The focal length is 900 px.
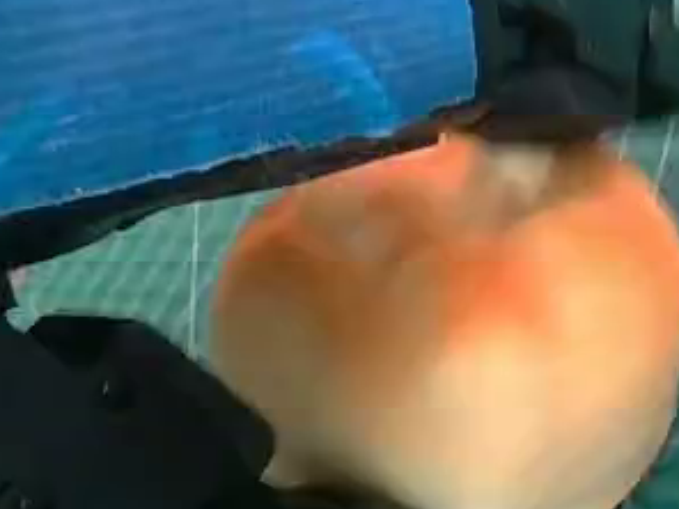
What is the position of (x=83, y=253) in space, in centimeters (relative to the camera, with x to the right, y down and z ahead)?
(-7.0, 0.0, 25.9)

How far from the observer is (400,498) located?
10.5 cm

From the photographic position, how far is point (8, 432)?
3.13 inches

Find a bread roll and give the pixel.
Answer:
[453, 358]

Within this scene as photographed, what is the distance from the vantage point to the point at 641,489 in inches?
5.29

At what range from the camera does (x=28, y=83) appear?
0.06m

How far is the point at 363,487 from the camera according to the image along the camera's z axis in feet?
0.35

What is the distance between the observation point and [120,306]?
0.763 ft

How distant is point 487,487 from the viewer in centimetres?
10.2

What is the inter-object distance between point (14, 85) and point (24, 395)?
0.104ft

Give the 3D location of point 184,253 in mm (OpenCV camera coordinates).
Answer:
(-39, 0, 236)

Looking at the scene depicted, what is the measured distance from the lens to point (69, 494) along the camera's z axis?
0.08 m
